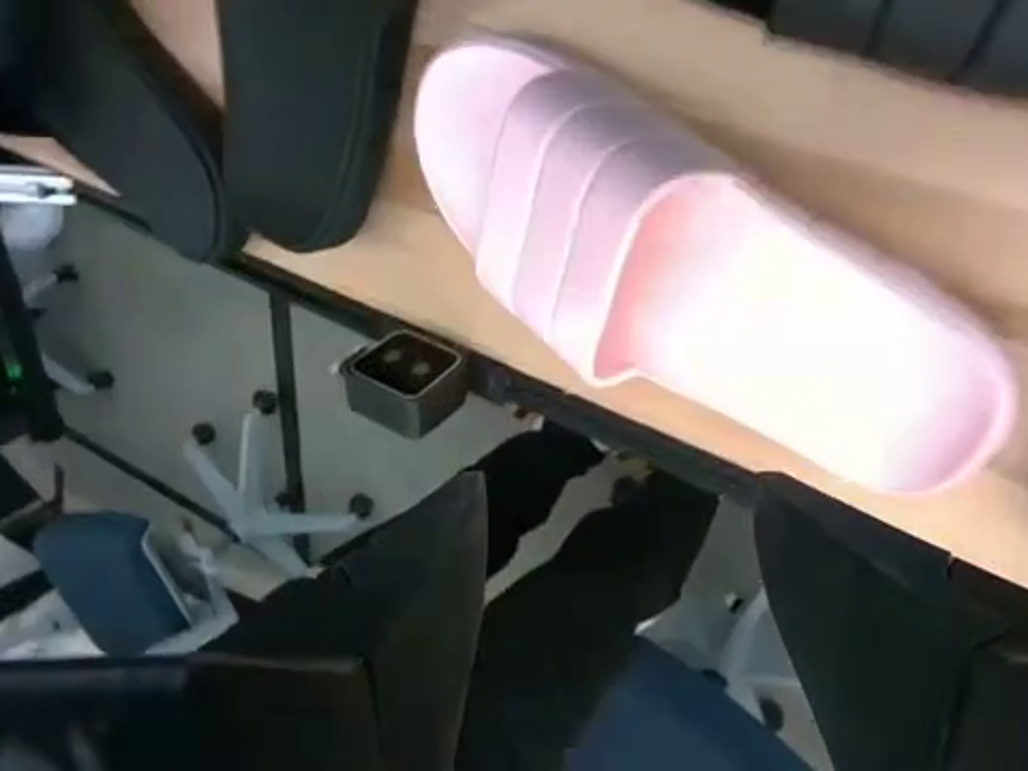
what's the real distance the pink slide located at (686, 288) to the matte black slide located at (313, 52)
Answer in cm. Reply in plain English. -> As the crow flies, the pink slide located at (686, 288) to the matte black slide located at (313, 52) is 18 cm.
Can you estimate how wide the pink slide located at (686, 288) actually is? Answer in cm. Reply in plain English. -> Measured across, the pink slide located at (686, 288) comes to 9 cm.
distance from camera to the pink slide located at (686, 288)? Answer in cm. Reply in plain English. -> The z-distance from the camera to the pink slide located at (686, 288) is 27 cm.
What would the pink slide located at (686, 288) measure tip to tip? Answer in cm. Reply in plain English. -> Physically, the pink slide located at (686, 288) is about 25 cm in length.
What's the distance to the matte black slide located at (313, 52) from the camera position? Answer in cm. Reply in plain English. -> The distance from the camera to the matte black slide located at (313, 52) is 29 cm.
